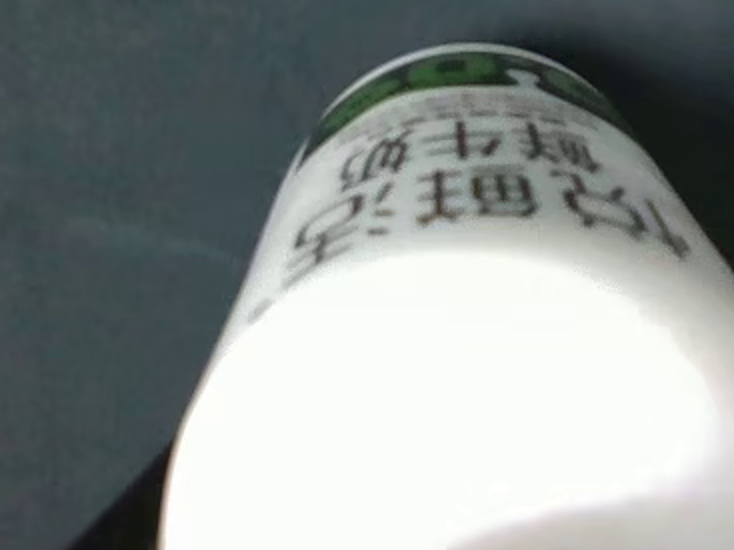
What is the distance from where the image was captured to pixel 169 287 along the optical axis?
0.773 ft

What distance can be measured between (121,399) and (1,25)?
76 mm

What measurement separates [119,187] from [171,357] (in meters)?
0.036

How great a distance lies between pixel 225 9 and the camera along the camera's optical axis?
21.2cm

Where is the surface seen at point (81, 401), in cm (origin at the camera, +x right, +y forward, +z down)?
(-5.6, 24.7, 2.5)

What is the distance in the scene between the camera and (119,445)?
0.250 meters

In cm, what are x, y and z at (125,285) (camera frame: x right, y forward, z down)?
(-4.6, 23.6, 0.2)

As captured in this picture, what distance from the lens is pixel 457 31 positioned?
209mm

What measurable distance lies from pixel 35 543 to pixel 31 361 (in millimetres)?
42

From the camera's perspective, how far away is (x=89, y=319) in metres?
0.239

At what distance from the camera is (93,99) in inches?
8.67

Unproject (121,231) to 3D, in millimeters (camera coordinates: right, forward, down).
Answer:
(-46, 231, -8)

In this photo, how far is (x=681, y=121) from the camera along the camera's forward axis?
20.9 centimetres

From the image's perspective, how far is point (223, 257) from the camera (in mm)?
231

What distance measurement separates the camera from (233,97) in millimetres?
219

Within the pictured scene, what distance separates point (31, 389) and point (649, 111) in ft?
0.430

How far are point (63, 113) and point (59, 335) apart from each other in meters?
0.045

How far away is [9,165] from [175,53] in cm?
3.8
